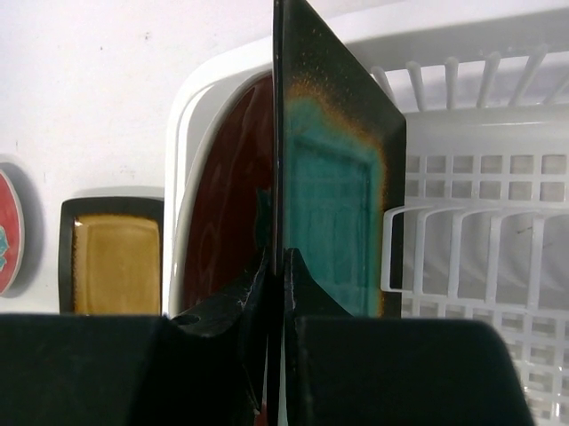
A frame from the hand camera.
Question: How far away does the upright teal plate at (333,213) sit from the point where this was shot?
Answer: Roughly 18 centimetres.

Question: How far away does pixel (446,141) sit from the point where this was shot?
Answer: Roughly 28 centimetres.

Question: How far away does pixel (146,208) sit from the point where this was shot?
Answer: Roughly 39 centimetres.

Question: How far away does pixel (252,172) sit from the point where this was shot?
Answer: Roughly 16 centimetres.

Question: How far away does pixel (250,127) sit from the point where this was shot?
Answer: Roughly 15 centimetres.

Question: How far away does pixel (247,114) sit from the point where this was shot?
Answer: Roughly 15 centimetres.

